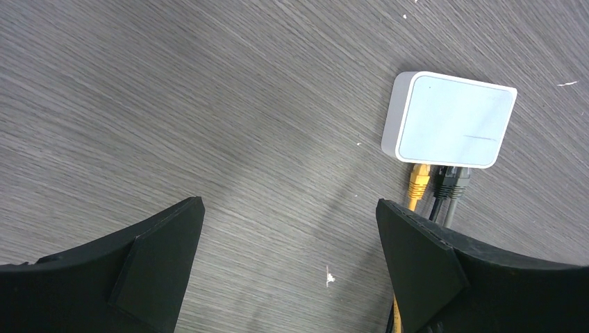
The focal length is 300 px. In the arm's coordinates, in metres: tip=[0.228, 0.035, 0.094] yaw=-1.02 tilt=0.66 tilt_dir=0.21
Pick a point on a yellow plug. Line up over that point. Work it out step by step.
Yellow plug: at (420, 173)
Going straight down, the gripper lands at: (261, 163)
Offset right in the image ≈ 0.131 m
Offset up in the image ≈ -0.012 m
Image right, in the arm's axes = (cos(yaw), sin(yaw)) = (cos(-1.02), sin(-1.02)) = (0.523, -0.852)
Image up, in the arm's axes = (-sin(yaw), cos(yaw)) = (0.852, 0.523)
Move = offset right · image right + offset up · image up = 0.131 · (0.523, -0.852) + (-0.012) · (0.852, 0.523) = (0.058, -0.118) m
Goal = tip + move = (0.228, 0.035) + (0.058, -0.118) = (0.286, -0.083) m
Distance to move = √(0.058² + (-0.118)²) = 0.131 m
Lined up before the move (within 0.02 m)? 0.131 ≥ 0.02, so no
